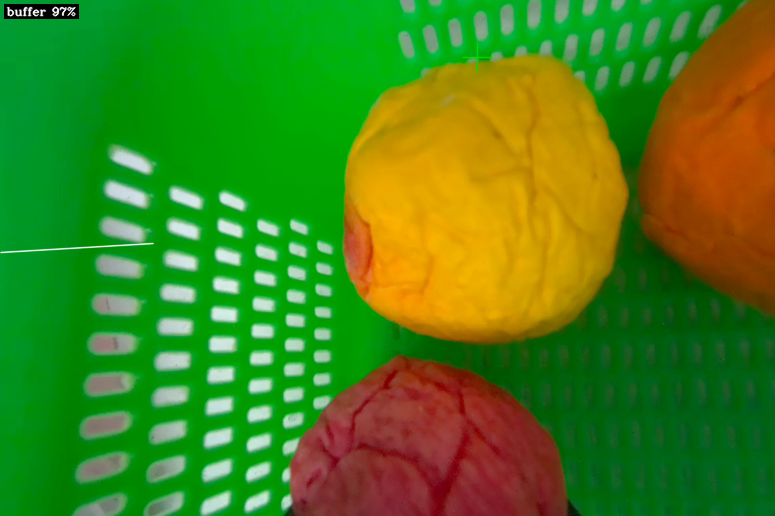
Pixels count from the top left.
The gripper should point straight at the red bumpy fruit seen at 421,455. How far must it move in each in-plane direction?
0 cm left / 3 cm up

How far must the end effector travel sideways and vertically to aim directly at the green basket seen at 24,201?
7 cm left / 7 cm up

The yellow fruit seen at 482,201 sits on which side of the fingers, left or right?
Right

